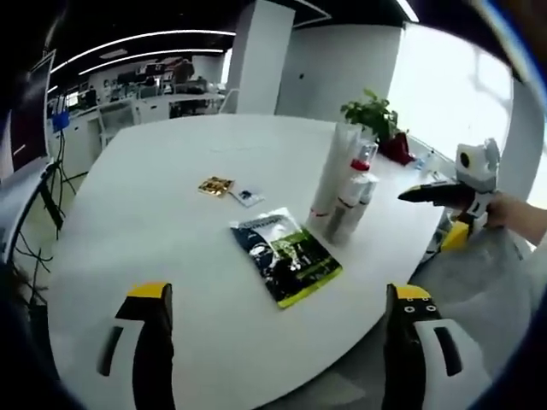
The range from the camera to the surface at column 177, row 274 is 202 mm.
Seen from the camera, the surface at column 379, row 125 lies at a depth of 817 mm.
Going straight from the surface at column 377, row 173 to the surface at column 379, row 125 covers 409 mm.
Looking through the camera, the surface at column 168, row 102 is about 1647 mm away.
The surface at column 377, row 173 lies at roughly 631 mm from the camera.
The surface at column 244, row 79 has a depth from the camera of 2308 mm.
A straight line from the surface at column 244, row 79 to the surface at column 204, row 220 would be 2854 mm long.
Between the surface at column 320, row 79 and the surface at column 204, row 220, the greater distance from the camera belongs to the surface at column 320, row 79.
